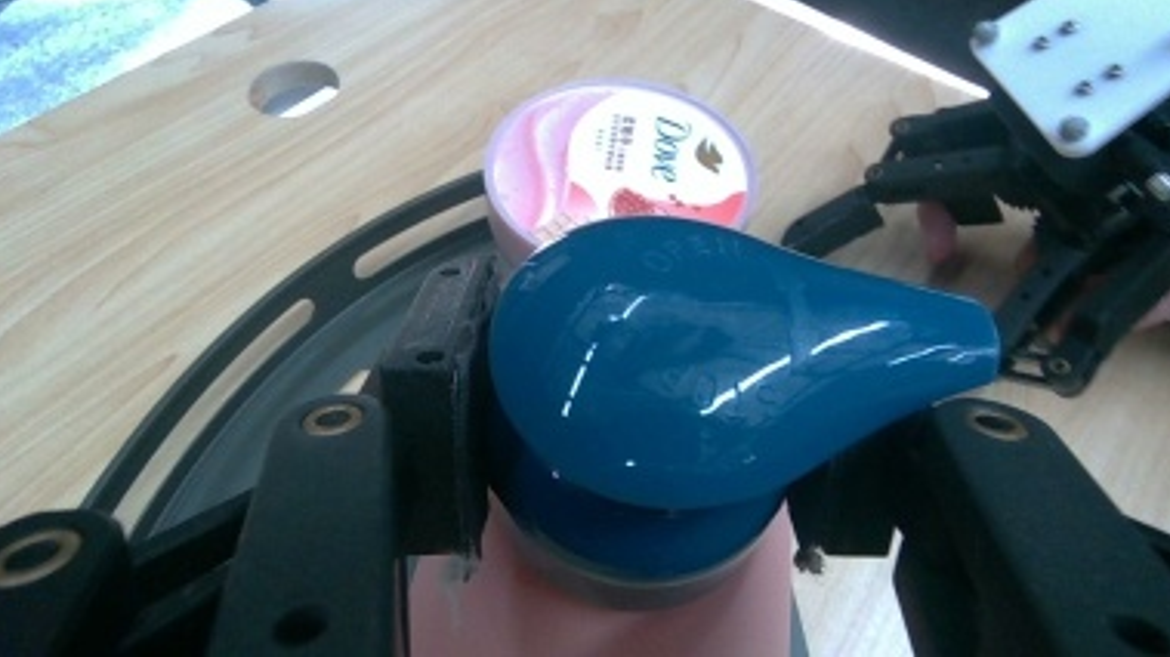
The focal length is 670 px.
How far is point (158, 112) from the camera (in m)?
0.361
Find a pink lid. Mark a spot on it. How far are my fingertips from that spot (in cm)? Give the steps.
Where the fingertips would meet: at (619, 331), depth: about 11.4 cm
Pink lid: at (612, 149), depth: about 24.1 cm
Forward = object depth - fingertip depth = 24.1 - 11.4 = 12.7 cm
Right of the fingertips: about 0.8 cm
Down from the fingertips: about -5.7 cm
Total distance = sqrt(forward^2 + right^2 + down^2) = sqrt(12.7^2 + 0.8^2 + (-5.7)^2) = 13.9 cm
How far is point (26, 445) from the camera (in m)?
0.247
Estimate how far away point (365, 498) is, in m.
0.061
